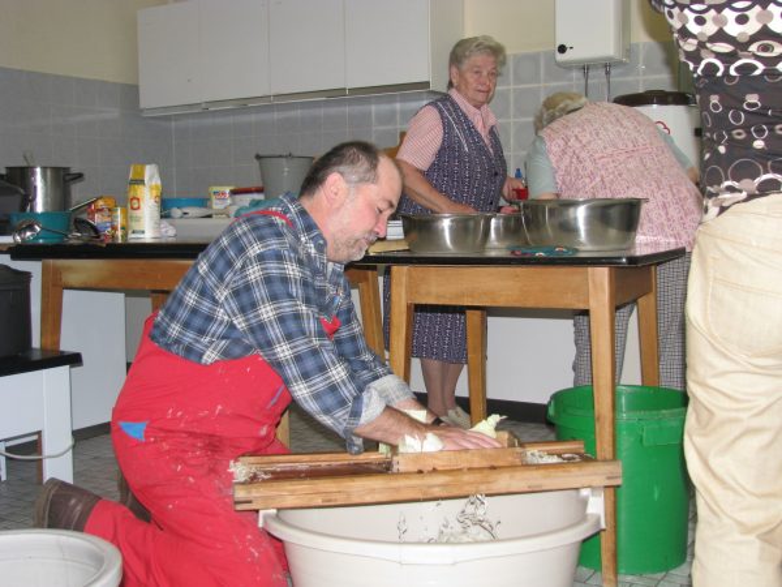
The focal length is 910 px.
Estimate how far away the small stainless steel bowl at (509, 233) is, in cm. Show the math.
Opposite edges: (487, 241), (527, 241)
Real size: about 11.6 cm
Size in pixels = 527 - 487 = 40 px
Distance from the camera = focal length * real size / size in pixels = 910 * 11.6 / 40 = 263.9 cm
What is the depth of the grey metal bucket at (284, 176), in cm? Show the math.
Opposite edges: (255, 158), (315, 158)
Real size: about 25.5 cm
Size in pixels = 315 - 255 = 60 px
Distance from the camera = focal length * real size / size in pixels = 910 * 25.5 / 60 = 386.8 cm
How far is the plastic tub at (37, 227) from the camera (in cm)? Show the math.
Opposite edges: (11, 227), (72, 226)
Real size: about 21.7 cm
Size in pixels = sqrt((72 - 11)^2 + (227 - 226)^2) = 61 px
Distance from the camera = focal length * real size / size in pixels = 910 * 21.7 / 61 = 323.7 cm
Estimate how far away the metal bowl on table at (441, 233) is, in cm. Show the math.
Opposite edges: (404, 234), (489, 233)
Real size: about 22.6 cm
Size in pixels = sqrt((489 - 404)^2 + (234 - 233)^2) = 85 px
Distance from the camera = focal length * real size / size in pixels = 910 * 22.6 / 85 = 242.0 cm
